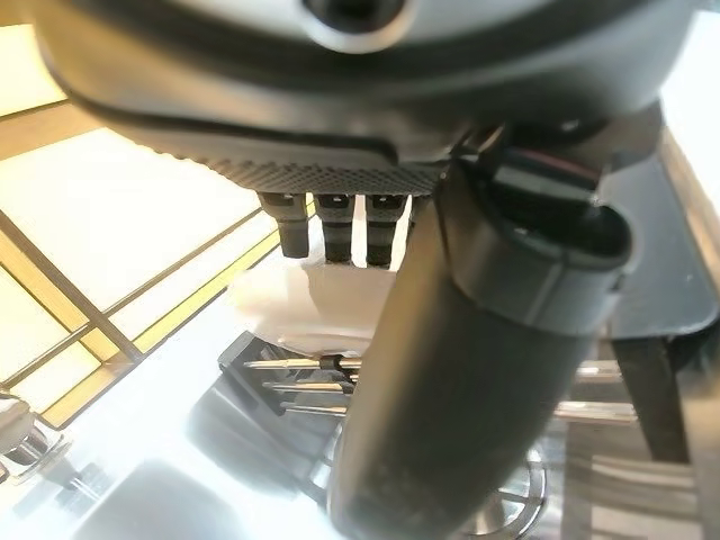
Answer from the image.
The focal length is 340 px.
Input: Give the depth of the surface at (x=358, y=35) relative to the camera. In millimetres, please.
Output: 42 millimetres
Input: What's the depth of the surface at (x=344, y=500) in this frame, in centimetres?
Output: 8.8 centimetres
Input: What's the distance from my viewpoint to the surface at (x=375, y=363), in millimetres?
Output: 74 millimetres
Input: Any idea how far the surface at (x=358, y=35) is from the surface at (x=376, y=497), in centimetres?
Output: 9.0 centimetres
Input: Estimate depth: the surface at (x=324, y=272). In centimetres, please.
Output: 12.2 centimetres
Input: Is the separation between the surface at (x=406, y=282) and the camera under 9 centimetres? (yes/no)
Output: yes
